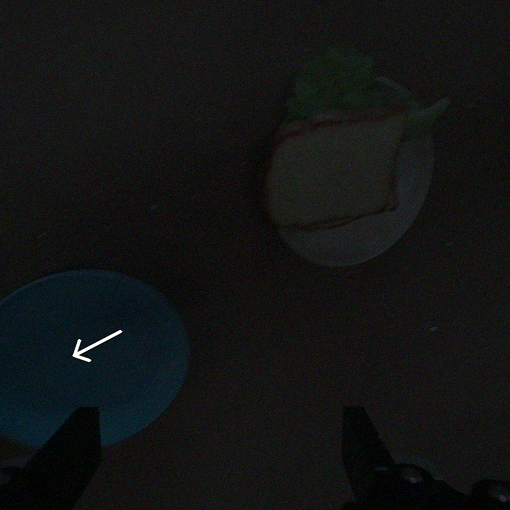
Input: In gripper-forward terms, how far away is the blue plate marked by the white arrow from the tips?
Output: Roughly 24.1 cm.
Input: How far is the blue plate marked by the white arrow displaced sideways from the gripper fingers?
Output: Left by 16.4 cm.
